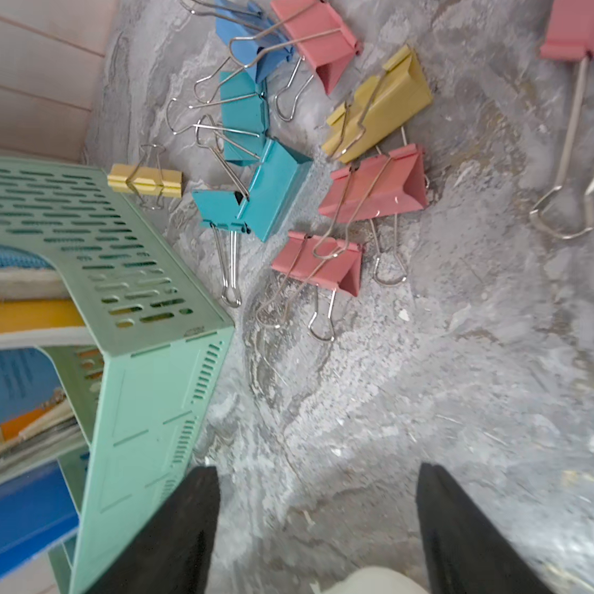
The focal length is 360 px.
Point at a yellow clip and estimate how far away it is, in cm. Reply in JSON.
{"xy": [399, 98], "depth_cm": 16.0}
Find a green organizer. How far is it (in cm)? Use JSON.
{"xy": [139, 383], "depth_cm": 23.1}
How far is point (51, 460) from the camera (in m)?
0.28
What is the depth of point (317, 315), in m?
0.22
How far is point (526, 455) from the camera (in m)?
0.15
